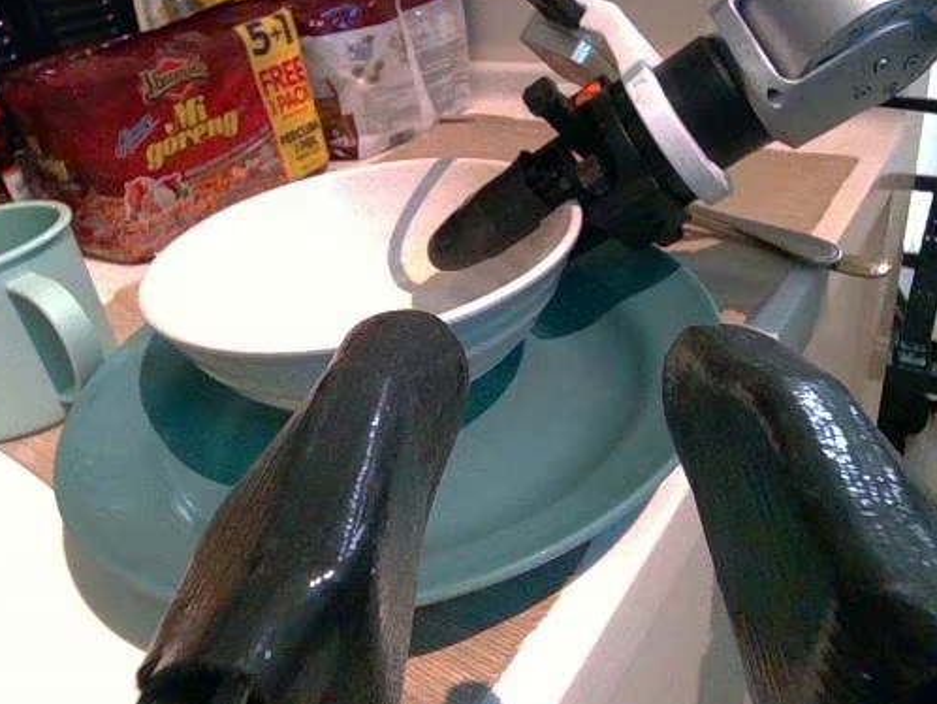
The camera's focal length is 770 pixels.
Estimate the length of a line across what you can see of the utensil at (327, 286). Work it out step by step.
Physical size ≈ 13.9 cm
Opposite edges: (146, 317), (571, 246)
Apparent size = √((571 - 146)² + (317 - 246)²) = 431 px
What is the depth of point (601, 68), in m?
0.301
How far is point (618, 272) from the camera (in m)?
0.314
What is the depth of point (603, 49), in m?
0.297
